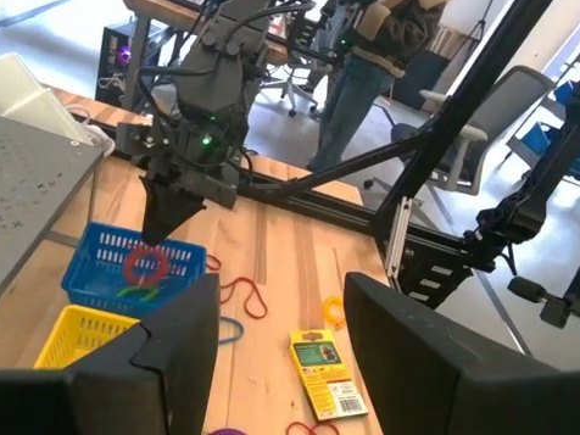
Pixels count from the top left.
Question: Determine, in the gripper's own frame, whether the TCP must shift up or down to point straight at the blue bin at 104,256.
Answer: down

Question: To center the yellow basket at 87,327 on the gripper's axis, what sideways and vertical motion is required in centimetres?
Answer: left: 17.9 / down: 18.5

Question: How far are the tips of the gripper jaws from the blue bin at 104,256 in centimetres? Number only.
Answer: 44.9

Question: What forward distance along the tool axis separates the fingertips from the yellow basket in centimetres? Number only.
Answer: 24.3

